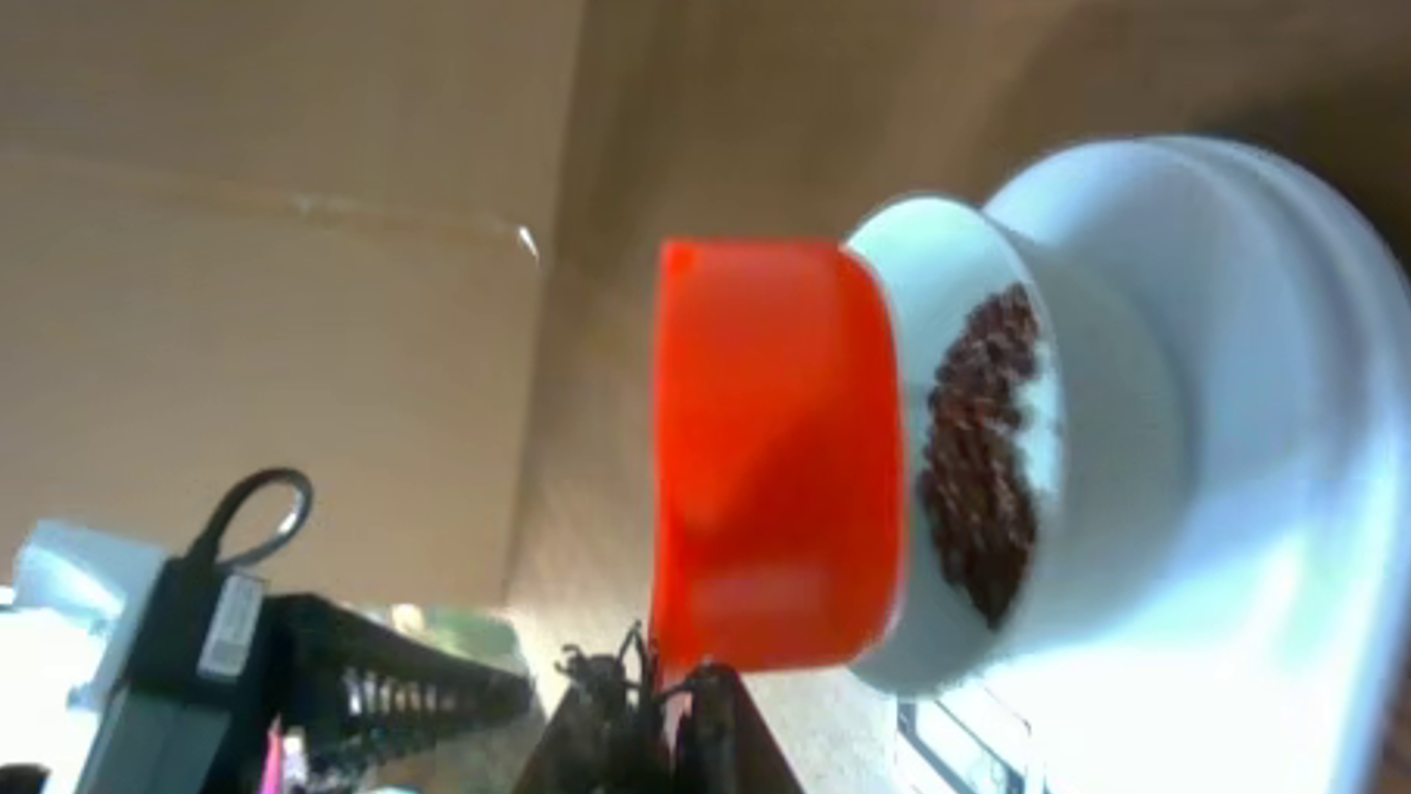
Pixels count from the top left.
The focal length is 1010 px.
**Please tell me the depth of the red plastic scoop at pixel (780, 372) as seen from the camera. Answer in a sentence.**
Looking through the camera, the red plastic scoop at pixel (780, 372) is about 11.9 cm away.

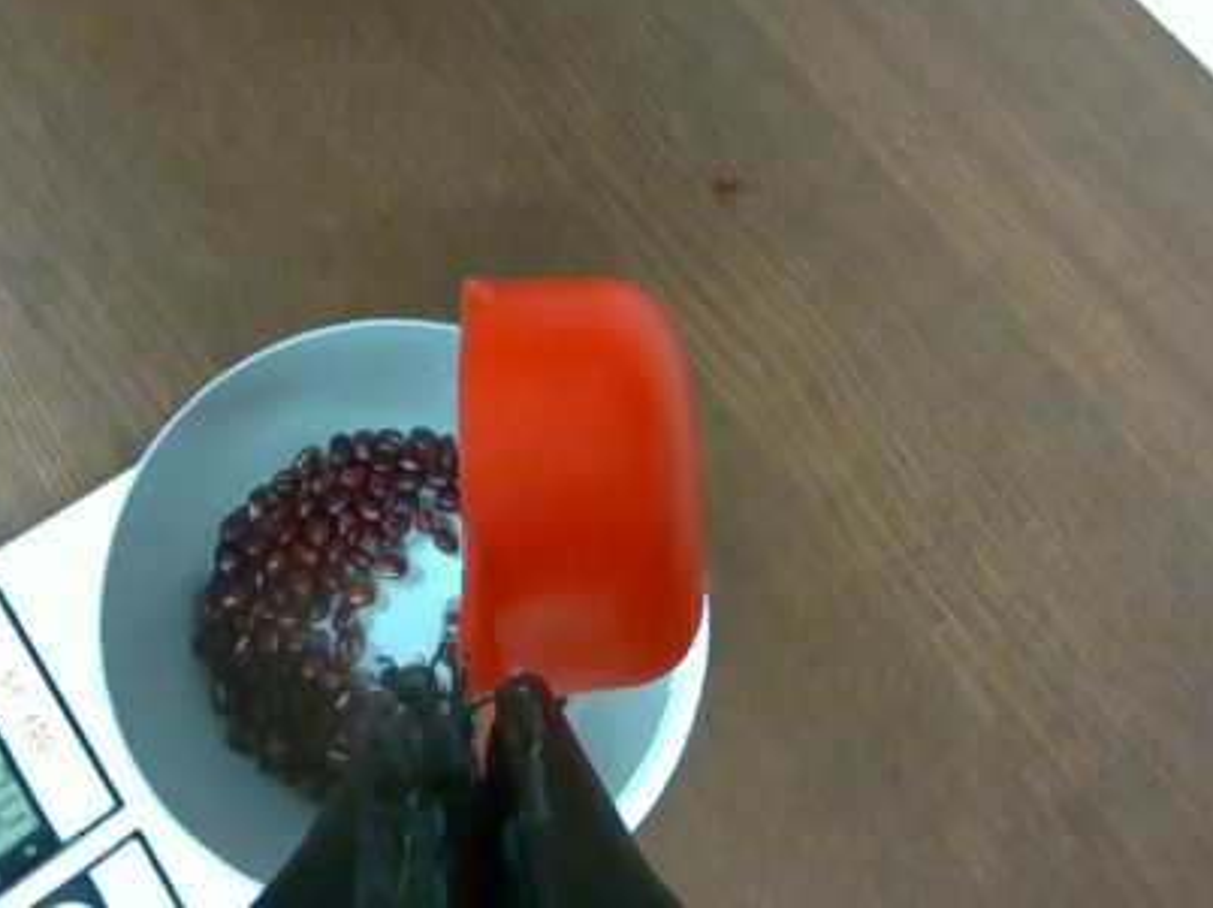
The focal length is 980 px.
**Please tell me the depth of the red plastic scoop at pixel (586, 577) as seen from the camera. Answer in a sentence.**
Looking through the camera, the red plastic scoop at pixel (586, 577) is about 11.0 cm away.

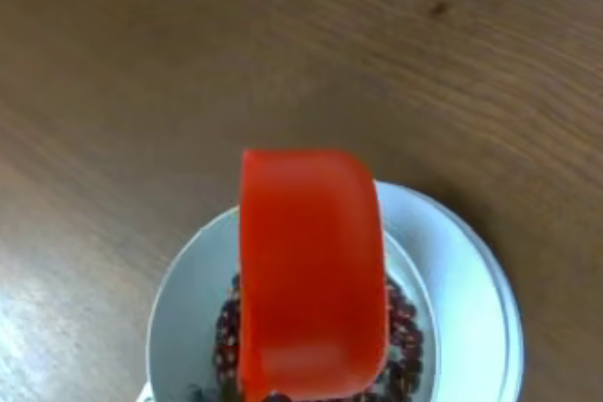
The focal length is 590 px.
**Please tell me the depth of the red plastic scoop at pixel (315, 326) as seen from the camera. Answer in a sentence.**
Looking through the camera, the red plastic scoop at pixel (315, 326) is about 11.1 cm away.

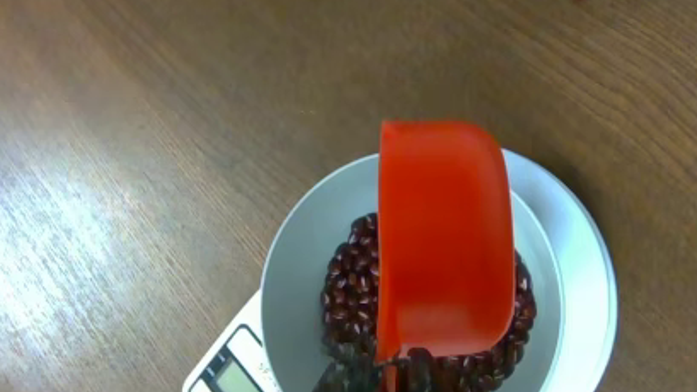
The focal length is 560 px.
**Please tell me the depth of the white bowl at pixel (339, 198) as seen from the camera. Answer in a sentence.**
Looking through the camera, the white bowl at pixel (339, 198) is about 24.5 cm away.

